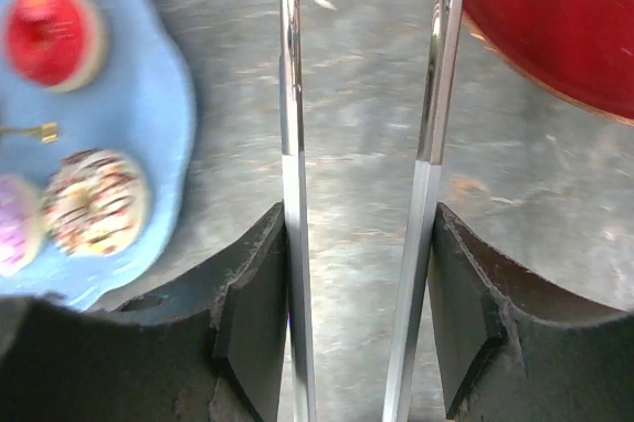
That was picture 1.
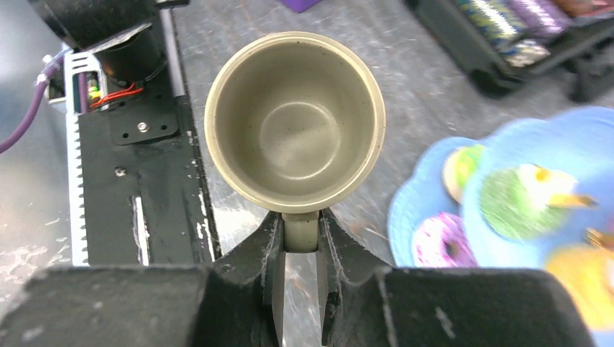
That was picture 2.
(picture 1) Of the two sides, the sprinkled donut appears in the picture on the left.
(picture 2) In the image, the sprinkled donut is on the right.
